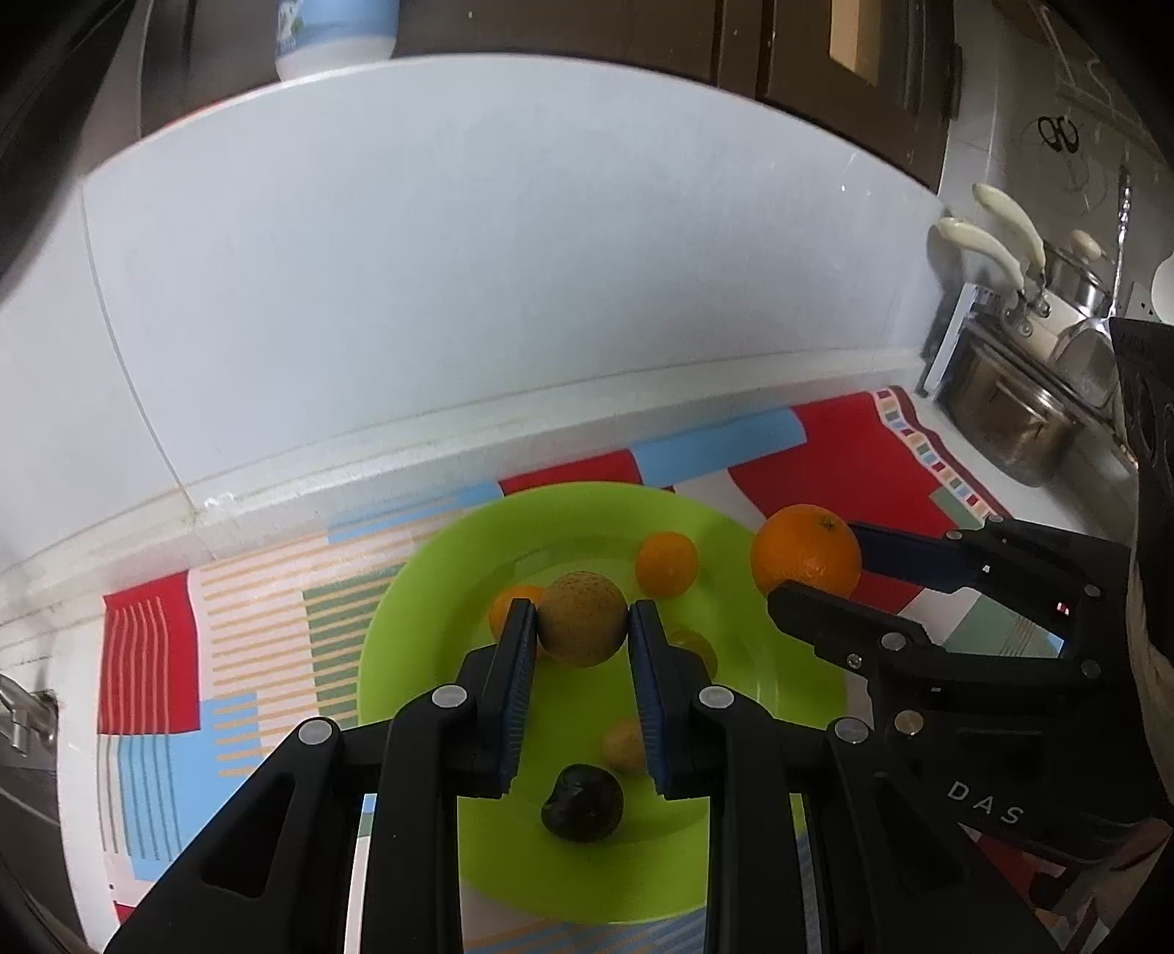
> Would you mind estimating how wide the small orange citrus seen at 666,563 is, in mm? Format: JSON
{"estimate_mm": 31}
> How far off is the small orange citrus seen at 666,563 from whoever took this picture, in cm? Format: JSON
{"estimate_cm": 20.8}
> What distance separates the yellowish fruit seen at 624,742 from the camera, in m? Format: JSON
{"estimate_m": 0.149}
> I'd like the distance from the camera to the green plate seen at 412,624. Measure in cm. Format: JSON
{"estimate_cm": 18.8}
